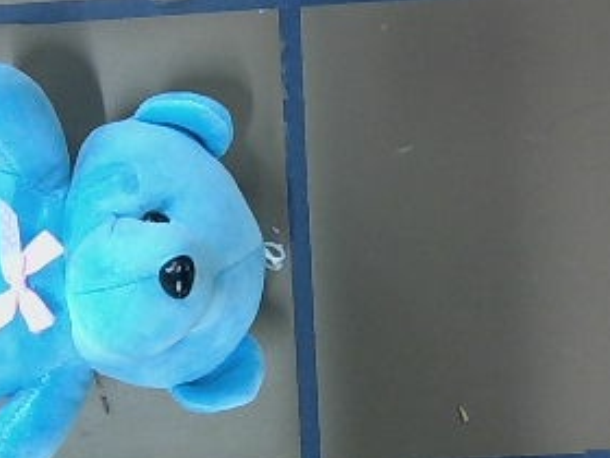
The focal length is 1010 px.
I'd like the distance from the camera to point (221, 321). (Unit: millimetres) Approximately 423 millimetres.
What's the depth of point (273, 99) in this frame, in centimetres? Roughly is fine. Close to 47 centimetres.
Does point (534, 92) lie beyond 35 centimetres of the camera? yep
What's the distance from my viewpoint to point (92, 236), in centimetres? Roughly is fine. Maybe 40 centimetres.
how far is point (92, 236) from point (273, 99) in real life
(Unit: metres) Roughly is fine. Roughly 0.12 metres in a straight line.
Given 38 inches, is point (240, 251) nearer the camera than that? yep
